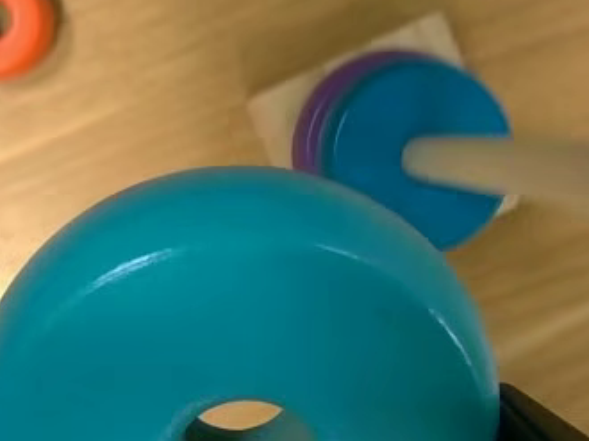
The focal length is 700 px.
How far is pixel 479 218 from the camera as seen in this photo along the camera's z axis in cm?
24.6

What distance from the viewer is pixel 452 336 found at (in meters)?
0.08

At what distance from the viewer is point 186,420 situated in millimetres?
78

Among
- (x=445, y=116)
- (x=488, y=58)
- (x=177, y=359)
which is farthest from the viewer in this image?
(x=488, y=58)

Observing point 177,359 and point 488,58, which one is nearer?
point 177,359

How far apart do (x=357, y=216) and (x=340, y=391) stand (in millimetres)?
19

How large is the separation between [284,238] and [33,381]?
3.1cm

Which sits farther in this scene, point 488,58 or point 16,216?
point 488,58

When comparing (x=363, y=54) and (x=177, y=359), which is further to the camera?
(x=363, y=54)

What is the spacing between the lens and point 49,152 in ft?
0.89

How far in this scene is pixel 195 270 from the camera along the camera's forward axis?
72 mm

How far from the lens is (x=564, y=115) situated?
1.013ft

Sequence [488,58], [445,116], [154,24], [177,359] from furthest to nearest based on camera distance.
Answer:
1. [488,58]
2. [154,24]
3. [445,116]
4. [177,359]

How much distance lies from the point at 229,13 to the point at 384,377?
225 mm

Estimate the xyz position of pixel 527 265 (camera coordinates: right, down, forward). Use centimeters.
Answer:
(10.1, 1.9, 31.5)

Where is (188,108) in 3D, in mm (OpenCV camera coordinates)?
(-43, -46, 279)

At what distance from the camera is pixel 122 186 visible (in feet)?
0.91

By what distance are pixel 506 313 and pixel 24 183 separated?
21.3 centimetres

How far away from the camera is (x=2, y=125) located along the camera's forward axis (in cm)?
26.7

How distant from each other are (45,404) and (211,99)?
217 mm

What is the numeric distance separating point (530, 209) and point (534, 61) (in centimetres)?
6.3

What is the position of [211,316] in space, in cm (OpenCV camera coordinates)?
(-0.9, 1.0, 7.4)

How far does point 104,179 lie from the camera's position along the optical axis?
27.7cm
